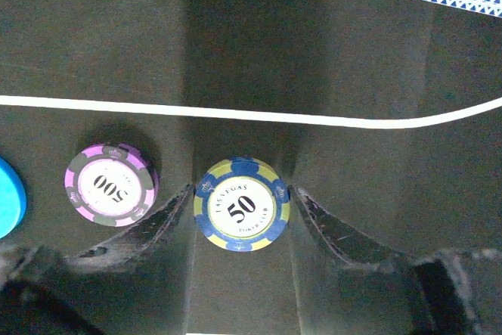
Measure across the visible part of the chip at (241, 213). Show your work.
Real size ≈ 4.0 cm
Opposite edges: (241, 157), (241, 251)
Size in pixels = 251 - 157 = 94 px
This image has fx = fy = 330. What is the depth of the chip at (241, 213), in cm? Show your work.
Distance from the camera = focal length · real size / size in pixels = 330 · 4.0 / 94 = 14.0 cm
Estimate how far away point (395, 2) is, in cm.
13.2
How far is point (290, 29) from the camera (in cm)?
13.5
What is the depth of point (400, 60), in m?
0.140
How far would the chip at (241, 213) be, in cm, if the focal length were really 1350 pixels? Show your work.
Distance from the camera = focal length · real size / size in pixels = 1350 · 4.0 / 94 = 57.4 cm
